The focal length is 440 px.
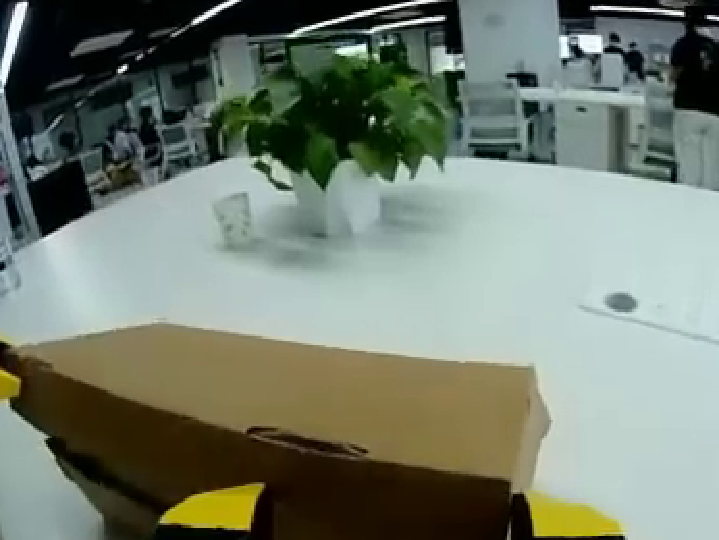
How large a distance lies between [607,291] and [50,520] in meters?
0.62

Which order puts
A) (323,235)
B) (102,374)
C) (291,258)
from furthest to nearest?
1. (323,235)
2. (291,258)
3. (102,374)

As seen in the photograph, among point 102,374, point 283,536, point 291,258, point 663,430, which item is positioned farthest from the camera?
point 291,258

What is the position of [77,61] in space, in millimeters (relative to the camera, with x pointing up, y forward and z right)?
(2905, 4665, -3915)

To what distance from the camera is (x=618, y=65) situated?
4224 millimetres

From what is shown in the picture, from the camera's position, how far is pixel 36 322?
2.037ft

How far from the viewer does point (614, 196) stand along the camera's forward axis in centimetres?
74.6

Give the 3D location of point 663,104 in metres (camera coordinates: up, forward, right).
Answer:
(1.105, 2.207, 1.944)

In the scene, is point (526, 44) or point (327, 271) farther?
point (526, 44)

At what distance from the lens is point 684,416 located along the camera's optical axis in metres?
0.27

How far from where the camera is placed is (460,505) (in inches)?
3.81

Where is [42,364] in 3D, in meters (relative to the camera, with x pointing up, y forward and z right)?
(-0.047, 0.183, -0.167)

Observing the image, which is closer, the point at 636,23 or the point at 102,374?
the point at 102,374

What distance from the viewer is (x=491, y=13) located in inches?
185.57

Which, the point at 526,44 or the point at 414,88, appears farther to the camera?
the point at 526,44

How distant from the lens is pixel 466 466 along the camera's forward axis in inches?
3.97

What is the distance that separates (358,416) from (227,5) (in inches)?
248.91

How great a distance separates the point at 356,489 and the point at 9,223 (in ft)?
7.72

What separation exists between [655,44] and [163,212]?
21.149ft

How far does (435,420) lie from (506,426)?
0.074 ft

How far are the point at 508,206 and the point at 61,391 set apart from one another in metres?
0.73

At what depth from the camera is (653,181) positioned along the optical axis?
81.2cm

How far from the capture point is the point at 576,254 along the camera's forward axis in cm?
54.7
